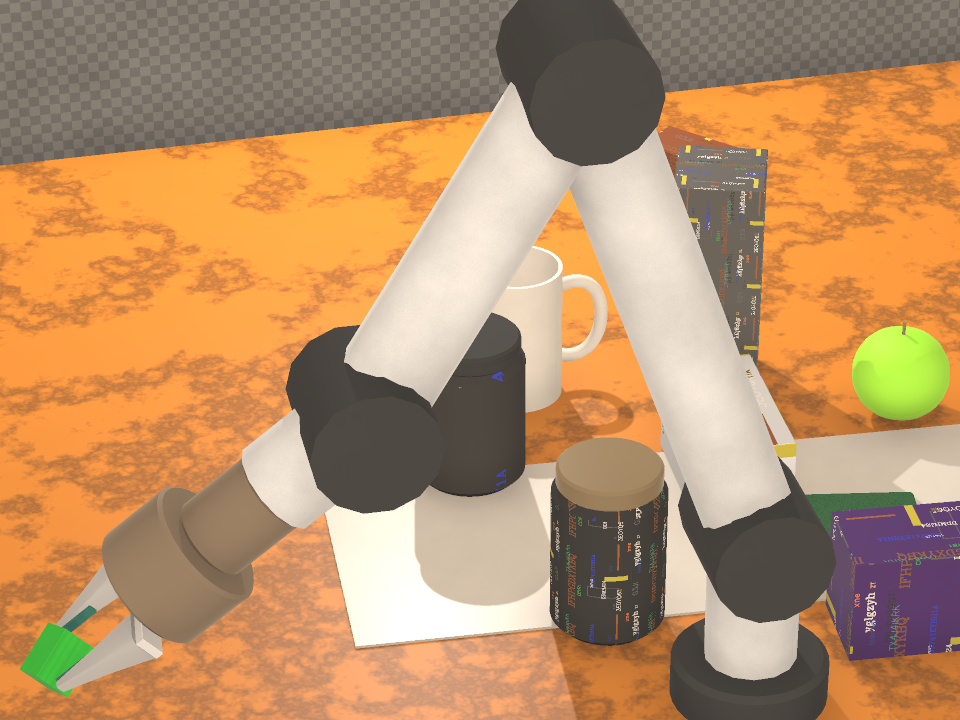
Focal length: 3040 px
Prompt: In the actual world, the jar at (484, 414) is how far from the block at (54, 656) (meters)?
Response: 0.4 m

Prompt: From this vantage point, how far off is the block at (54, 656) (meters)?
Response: 1.8 m

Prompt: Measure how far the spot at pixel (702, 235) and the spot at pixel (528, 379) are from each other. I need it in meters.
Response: 0.2 m

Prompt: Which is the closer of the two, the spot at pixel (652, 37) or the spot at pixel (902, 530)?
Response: the spot at pixel (902, 530)

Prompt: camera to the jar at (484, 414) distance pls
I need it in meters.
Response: 2.2 m

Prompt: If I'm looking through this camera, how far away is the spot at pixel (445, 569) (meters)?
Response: 2.1 m

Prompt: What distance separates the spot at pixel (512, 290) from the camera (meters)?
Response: 2.2 m

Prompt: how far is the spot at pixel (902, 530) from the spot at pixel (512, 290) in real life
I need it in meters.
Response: 0.4 m

